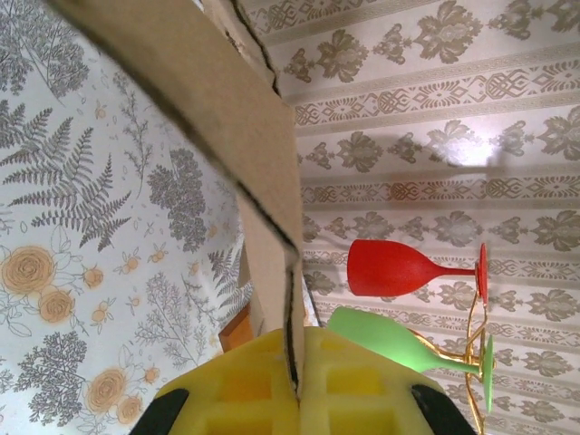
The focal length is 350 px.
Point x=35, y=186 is 0.0 centimetres above the table.
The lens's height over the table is 33.4 centimetres.
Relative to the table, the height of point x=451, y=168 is 28.9 centimetres.
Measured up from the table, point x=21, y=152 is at 0.0 centimetres.
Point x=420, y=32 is 26.1 centimetres above the table.
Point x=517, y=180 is 37.0 centimetres above the table.
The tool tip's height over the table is 29.1 centimetres.
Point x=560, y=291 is 43.4 centimetres above the table.
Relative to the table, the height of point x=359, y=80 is 17.6 centimetres.
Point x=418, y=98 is 25.1 centimetres above the table.
